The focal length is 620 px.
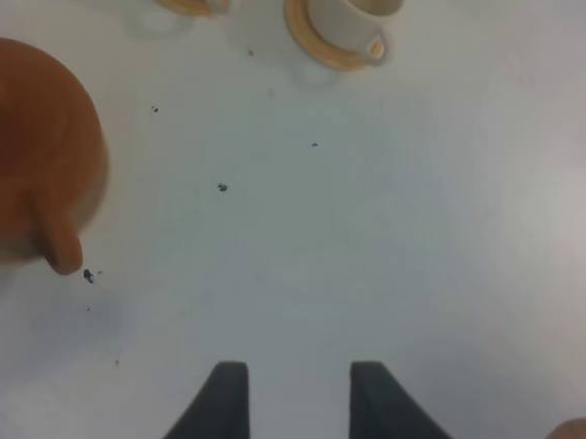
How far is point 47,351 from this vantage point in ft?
0.947

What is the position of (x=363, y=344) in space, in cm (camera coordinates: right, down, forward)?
(4.0, 7.1, 35.2)

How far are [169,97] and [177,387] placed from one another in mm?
163

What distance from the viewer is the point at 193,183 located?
34.6cm

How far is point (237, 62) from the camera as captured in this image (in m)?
0.385

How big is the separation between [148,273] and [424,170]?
7.75 inches

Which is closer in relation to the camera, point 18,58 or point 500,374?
point 18,58

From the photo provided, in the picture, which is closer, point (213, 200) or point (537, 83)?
point (213, 200)

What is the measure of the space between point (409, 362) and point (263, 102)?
0.585 feet

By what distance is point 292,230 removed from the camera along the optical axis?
1.177ft

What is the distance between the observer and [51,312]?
295mm

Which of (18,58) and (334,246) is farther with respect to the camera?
(334,246)

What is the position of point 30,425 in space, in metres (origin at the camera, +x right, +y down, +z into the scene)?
(-0.116, 0.091, 0.276)

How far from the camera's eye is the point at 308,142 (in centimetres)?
38.6

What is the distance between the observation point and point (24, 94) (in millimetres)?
251

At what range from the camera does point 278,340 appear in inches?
13.08

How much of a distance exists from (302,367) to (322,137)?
14.4 centimetres

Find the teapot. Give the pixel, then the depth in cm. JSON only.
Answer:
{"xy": [16, 150], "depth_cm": 24.6}
